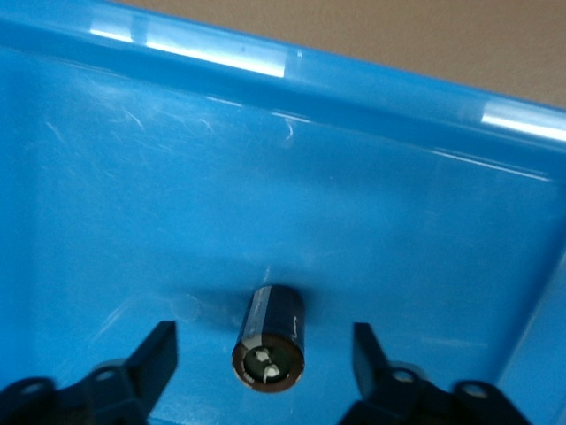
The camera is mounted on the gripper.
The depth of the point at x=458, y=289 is 6.7 in.
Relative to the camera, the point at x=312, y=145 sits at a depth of 6.1 in.
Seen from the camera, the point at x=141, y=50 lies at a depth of 5.0 in.
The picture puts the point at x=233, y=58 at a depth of 4.9 in.
